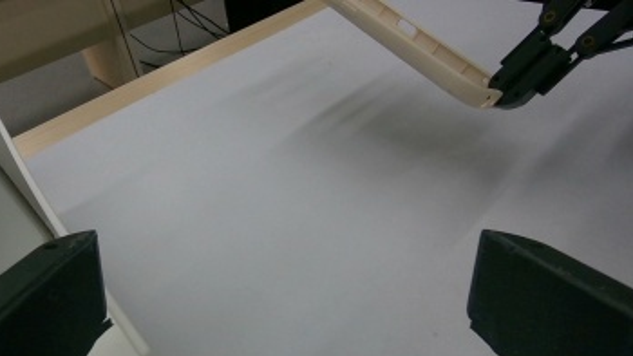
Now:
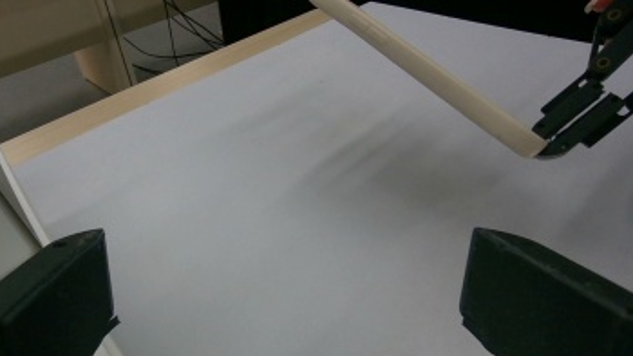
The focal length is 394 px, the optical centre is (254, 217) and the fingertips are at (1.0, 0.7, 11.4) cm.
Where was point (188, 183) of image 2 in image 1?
[198, 166]
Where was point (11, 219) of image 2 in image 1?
[24, 208]
